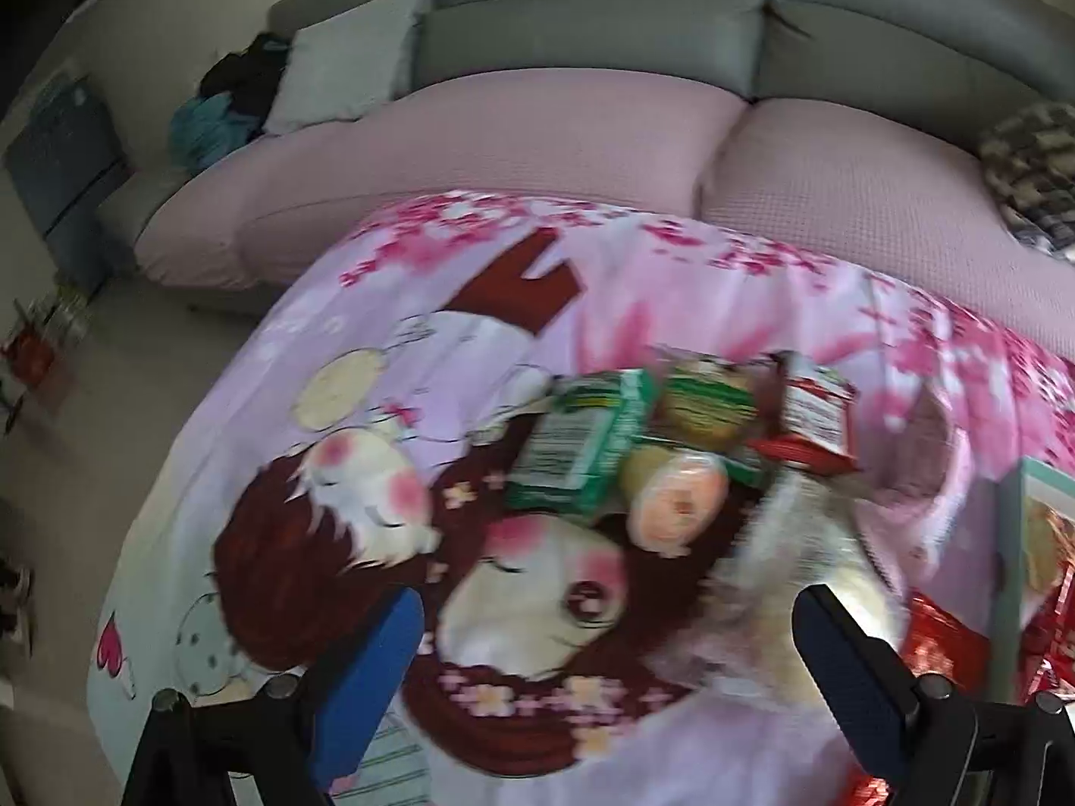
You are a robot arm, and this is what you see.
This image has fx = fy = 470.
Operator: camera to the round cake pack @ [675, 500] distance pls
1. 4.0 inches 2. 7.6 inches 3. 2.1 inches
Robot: 2.
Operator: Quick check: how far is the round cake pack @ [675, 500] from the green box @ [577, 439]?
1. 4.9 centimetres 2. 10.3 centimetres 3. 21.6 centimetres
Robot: 1.
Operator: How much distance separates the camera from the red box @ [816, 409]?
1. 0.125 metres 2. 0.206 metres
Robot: 2.
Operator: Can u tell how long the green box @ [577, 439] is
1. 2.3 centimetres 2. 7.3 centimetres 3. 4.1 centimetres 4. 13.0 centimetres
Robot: 2.
